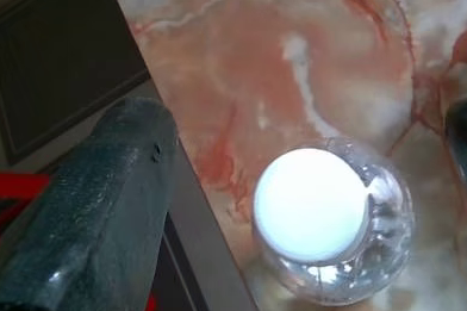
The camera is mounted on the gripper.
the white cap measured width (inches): 1.1
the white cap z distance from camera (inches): 4.6
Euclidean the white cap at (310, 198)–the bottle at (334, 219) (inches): 0.3
